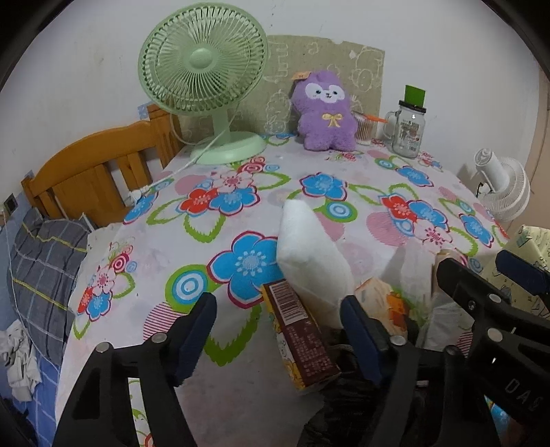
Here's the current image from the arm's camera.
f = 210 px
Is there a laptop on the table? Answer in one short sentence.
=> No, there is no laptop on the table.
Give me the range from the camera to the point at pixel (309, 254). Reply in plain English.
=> The distance between the camera and the point at pixel (309, 254) comes out to 4.6 inches.
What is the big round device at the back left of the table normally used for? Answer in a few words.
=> Blowing air to cool people
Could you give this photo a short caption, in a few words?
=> Robot gripper over a cluttered floral tabletop
